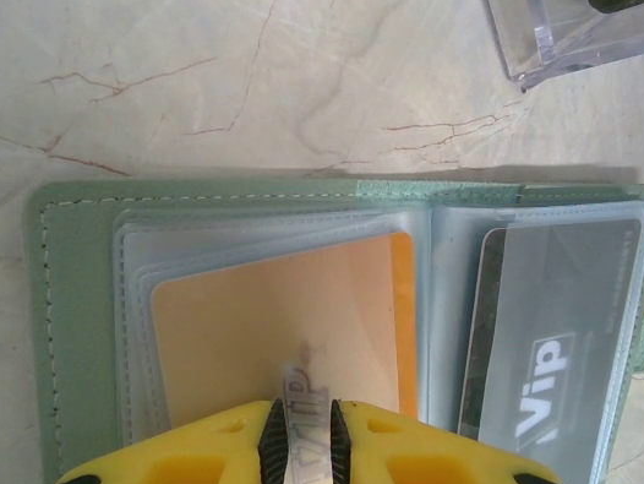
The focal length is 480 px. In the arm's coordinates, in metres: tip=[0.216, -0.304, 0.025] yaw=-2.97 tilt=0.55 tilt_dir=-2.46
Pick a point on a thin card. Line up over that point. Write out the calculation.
Thin card: pixel (299, 387)
Where the gripper would land: (293, 413)
Offset right in the picture ≈ 0.002 m
Offset up in the picture ≈ 0.005 m
Picture right, in the arm's axes = (cos(yaw), sin(yaw)) = (cos(-2.97), sin(-2.97)) = (-0.985, -0.171)
Picture up, in the arm's axes = (-sin(yaw), cos(yaw)) = (0.171, -0.985)
Move = offset right × picture right + offset up × picture up = 0.002 × (-0.985, -0.171) + 0.005 × (0.171, -0.985) = (-0.001, -0.005) m
Goal = tip + move = (0.216, -0.304) + (-0.001, -0.005) = (0.215, -0.309) m
Distance to move = √((-0.001)² + (-0.005)²) = 0.005 m
Lined up before moving (within 0.02 m)? 0.005 < 0.02, so yes
